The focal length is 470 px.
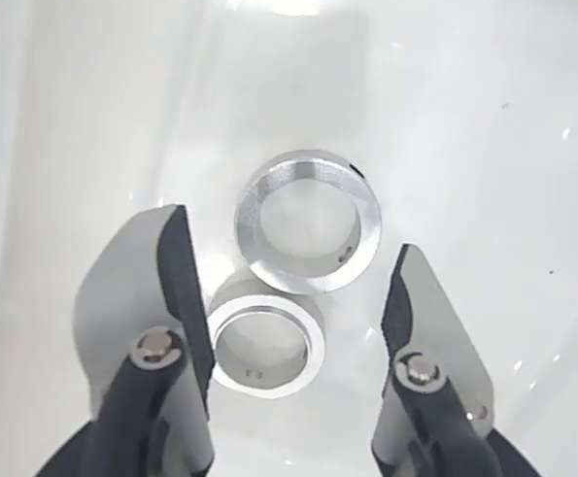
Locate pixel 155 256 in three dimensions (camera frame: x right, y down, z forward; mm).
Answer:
(-30, 4, 103)

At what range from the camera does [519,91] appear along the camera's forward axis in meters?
0.152

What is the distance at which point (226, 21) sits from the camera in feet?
0.488

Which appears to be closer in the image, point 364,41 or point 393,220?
point 364,41

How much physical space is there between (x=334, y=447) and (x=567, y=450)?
11.0 cm

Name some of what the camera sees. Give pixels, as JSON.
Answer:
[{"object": "smaller ring", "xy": [263, 312]}, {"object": "clear tray", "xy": [460, 30]}, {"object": "larger ring", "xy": [304, 163]}]

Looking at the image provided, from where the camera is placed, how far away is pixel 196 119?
0.525 feet

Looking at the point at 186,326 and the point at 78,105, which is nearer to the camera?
the point at 186,326

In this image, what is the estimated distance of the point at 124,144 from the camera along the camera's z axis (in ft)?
0.535

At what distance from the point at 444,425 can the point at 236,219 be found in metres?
0.102

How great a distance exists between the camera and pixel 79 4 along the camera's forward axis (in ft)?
0.484

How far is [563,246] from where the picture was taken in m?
0.171

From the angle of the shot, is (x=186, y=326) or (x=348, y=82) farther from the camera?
(x=348, y=82)

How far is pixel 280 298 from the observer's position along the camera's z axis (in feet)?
0.566

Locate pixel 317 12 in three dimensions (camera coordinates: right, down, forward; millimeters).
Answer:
(9, -71, 147)

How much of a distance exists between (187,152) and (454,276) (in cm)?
10.9

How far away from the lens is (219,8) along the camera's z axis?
0.483 ft

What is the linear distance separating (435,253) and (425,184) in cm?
2.7
